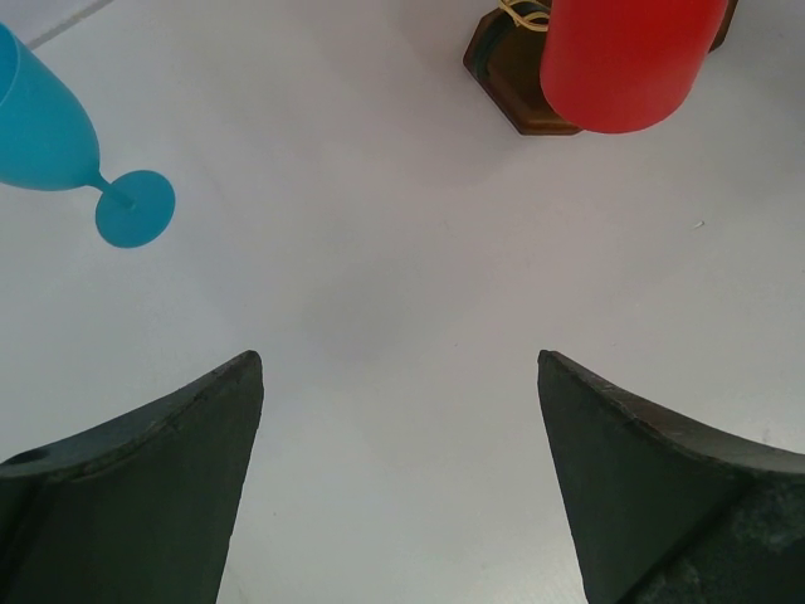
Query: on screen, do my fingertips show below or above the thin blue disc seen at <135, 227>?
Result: In the picture, the fingertips are below the thin blue disc seen at <135, 227>.
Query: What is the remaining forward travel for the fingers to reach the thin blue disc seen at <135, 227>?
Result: Approximately 9.6in.
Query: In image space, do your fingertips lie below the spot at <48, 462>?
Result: No.
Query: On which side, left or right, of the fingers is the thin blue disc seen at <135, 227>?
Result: Confirmed: left.
